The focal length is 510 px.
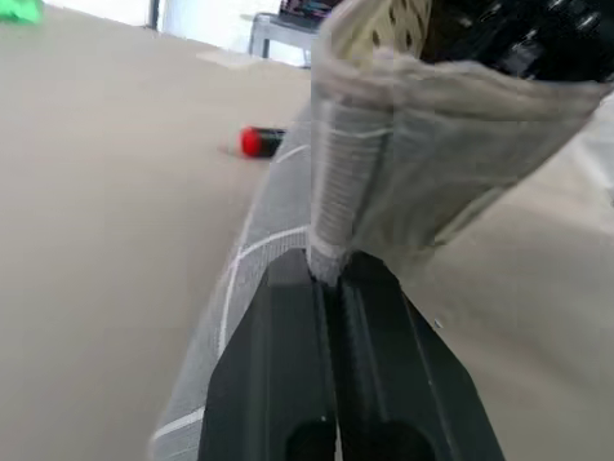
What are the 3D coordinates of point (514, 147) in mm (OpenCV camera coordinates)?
(32, -13, 80)

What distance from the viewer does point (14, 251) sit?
0.604 feet

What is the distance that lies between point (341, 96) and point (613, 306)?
25.1 cm

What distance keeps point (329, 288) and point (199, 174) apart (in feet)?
0.72

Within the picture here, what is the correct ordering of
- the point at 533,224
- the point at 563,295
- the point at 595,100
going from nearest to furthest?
the point at 595,100 → the point at 563,295 → the point at 533,224

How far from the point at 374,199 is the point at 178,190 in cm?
20.4

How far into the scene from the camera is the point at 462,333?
20.5cm

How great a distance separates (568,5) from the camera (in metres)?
0.14

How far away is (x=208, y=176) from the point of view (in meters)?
0.29

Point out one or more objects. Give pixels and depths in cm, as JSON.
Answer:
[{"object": "grey plaid pouch", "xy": [425, 134], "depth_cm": 6.4}]

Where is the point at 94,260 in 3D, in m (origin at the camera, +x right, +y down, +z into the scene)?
(-0.082, 0.011, 0.190)

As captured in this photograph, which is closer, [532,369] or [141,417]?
[141,417]

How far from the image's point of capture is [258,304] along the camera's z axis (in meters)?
0.07

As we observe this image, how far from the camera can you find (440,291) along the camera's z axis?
22.9cm

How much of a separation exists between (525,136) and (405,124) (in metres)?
0.03

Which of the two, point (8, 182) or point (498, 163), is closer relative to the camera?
point (498, 163)

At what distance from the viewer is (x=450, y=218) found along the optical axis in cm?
10.0

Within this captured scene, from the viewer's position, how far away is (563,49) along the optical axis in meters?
0.15
